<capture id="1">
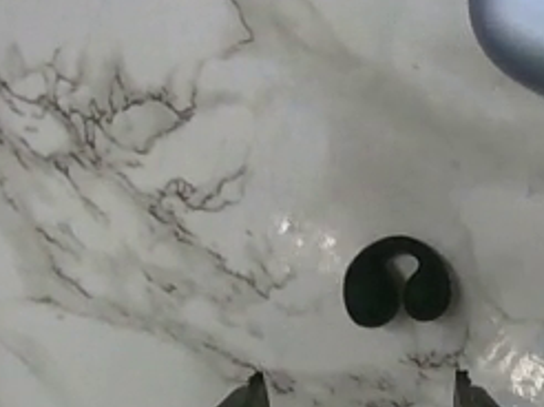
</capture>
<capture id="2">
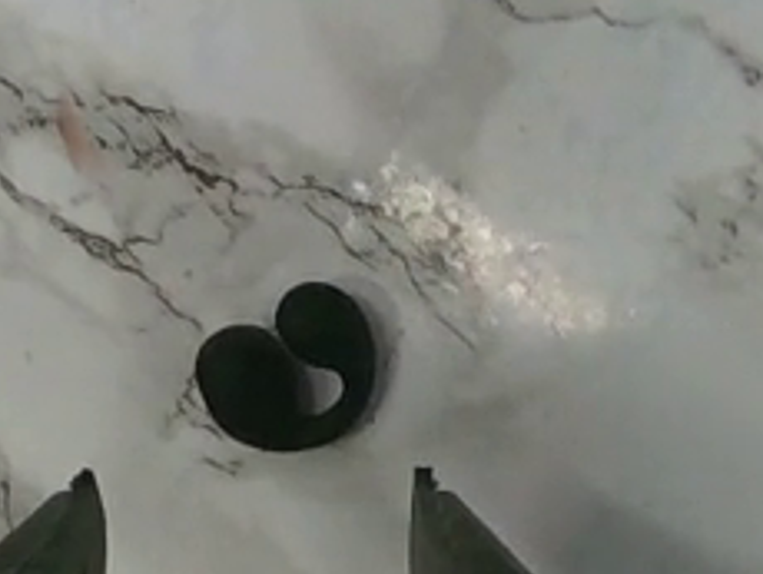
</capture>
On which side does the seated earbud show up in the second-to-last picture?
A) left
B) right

B

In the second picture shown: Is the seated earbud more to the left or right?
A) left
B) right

A

